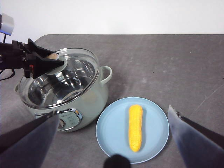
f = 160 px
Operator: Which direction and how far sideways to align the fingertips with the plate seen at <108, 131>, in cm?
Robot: Best guess: 1.6 centimetres left.
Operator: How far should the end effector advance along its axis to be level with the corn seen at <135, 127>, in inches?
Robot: That'd be 8.9 inches.
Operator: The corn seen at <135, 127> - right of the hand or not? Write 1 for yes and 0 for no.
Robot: 1
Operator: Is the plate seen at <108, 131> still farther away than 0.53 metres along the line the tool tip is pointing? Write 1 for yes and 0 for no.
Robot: 0
